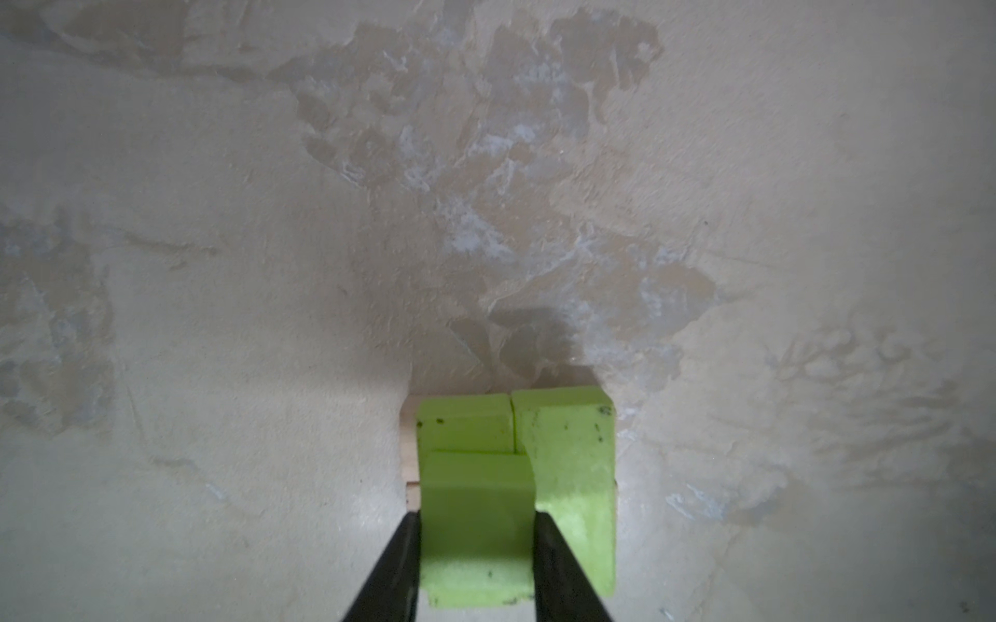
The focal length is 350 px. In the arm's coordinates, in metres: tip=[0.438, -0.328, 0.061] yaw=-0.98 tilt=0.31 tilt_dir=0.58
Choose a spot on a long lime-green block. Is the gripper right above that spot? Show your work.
Long lime-green block: pixel (565, 420)
Going straight down, the gripper lands at: (475, 502)
Offset right in the picture ≈ 0.027 m
Offset up in the picture ≈ 0.015 m
Picture right, in the arm's axes = (cos(yaw), sin(yaw)) = (cos(-0.98), sin(-0.98)) = (0.557, -0.830)
Picture up, in the arm's axes = (-sin(yaw), cos(yaw)) = (0.830, 0.557)
Move = offset right × picture right + offset up × picture up = 0.027 × (0.557, -0.830) + 0.015 × (0.830, 0.557) = (0.027, -0.014) m
Goal = tip + move = (0.438, -0.328) + (0.027, -0.014) = (0.465, -0.342) m
Length of the move = √(0.027² + (-0.014)²) = 0.030 m
Lined up (within 0.02 m)? 0.030 ≥ 0.02, so no
